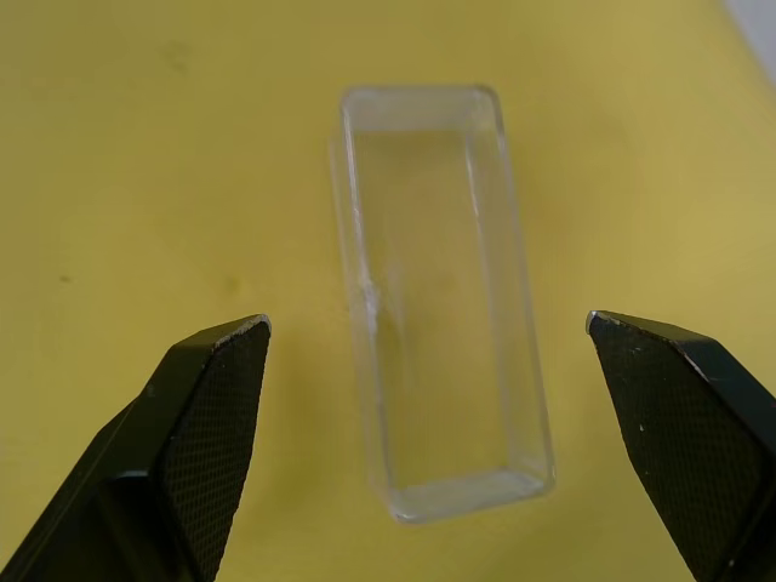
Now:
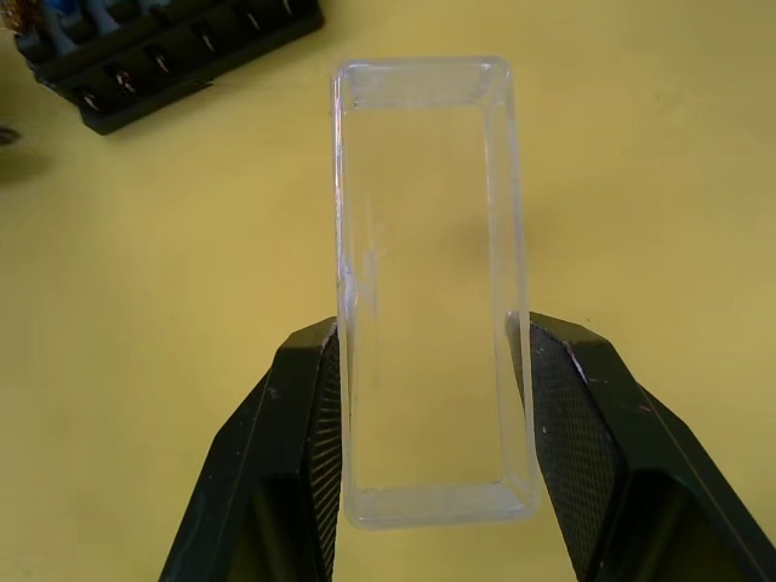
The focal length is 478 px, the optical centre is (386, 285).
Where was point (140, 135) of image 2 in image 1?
out of view
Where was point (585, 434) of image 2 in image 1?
on the gripper
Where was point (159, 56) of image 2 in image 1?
out of view
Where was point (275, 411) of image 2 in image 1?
on the gripper
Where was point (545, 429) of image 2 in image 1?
on the gripper
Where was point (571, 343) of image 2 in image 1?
on the gripper
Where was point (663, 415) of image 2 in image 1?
on the gripper
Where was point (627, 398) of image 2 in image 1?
on the gripper
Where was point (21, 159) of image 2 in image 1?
out of view
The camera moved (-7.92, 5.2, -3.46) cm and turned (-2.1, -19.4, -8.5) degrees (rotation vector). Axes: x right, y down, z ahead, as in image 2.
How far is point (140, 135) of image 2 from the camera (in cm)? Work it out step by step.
Match in image 1: out of view, so can't triangulate
Depth by eye ≈ 16.7 cm
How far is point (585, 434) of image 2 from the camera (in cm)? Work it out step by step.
Match in image 1: it moves with the camera, so can't triangulate
Depth by eye ≈ 6.5 cm
